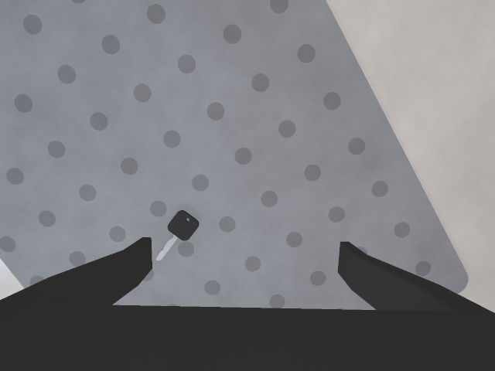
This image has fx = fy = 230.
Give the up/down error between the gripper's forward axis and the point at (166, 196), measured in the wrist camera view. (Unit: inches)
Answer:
Up by 0.6 inches
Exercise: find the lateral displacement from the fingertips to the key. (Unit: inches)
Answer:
Left by 2.6 inches
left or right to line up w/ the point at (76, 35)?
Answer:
Left
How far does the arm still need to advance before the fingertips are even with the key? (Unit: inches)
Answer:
3.7 inches
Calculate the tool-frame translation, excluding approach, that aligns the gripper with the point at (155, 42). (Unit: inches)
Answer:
Left by 3.2 inches, then up by 6.3 inches
